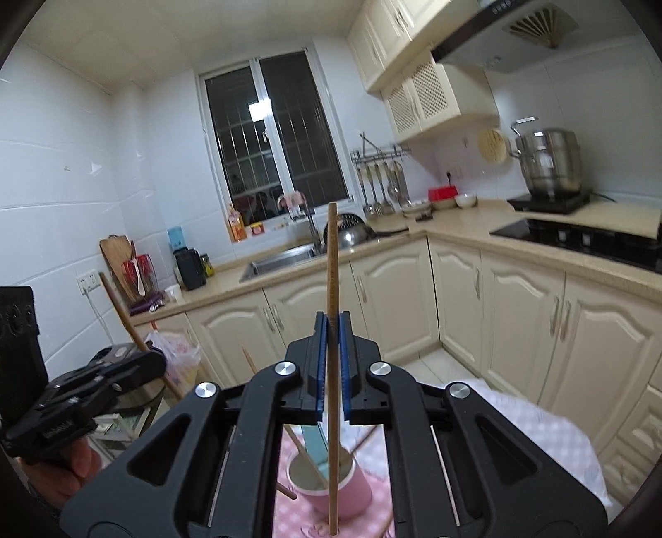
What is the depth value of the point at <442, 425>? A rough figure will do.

About 0.06 m.

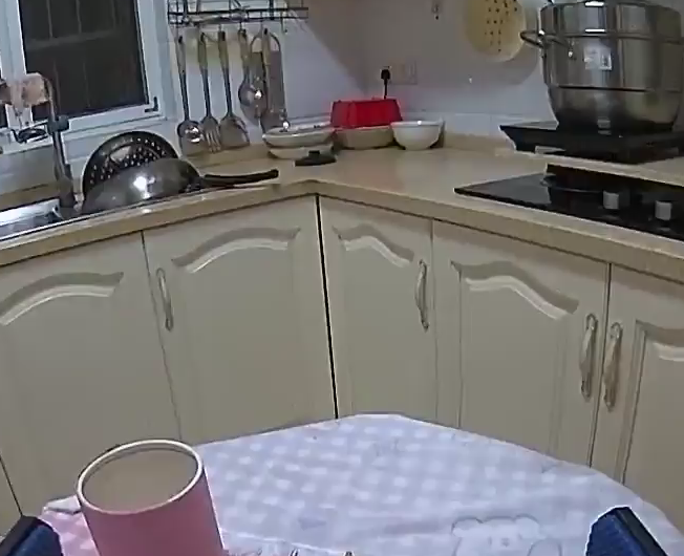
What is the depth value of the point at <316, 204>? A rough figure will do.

About 1.55 m.

